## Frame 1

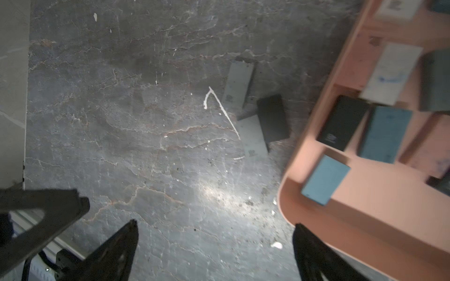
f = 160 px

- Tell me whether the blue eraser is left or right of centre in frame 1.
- right
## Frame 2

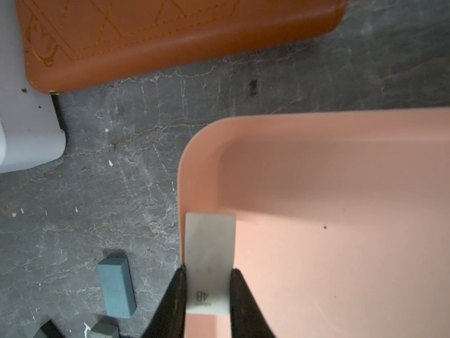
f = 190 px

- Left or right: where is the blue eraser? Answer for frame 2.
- left
